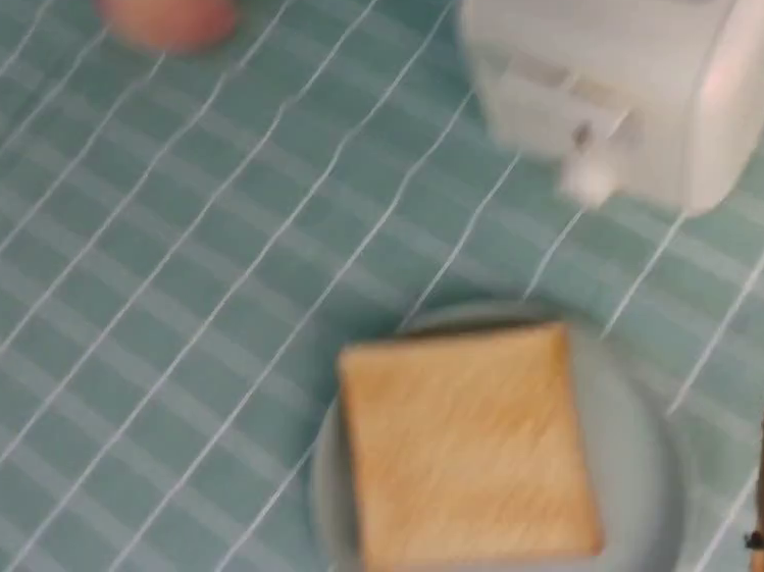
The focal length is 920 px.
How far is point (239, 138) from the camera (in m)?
0.578
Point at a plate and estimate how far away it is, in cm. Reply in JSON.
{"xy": [631, 451], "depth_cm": 45.9}
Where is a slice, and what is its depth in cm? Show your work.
Pixel: (472, 488)
Edges: (353, 465), (579, 437)
Size in pixels = √((579 - 353)² + (465 - 437)²) = 228 px
Real size ≈ 10.5 cm
Distance = focal length · real size / size in pixels = 920 · 10.5 / 228 = 42.4 cm
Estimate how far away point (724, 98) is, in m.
0.371
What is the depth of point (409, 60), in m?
0.578
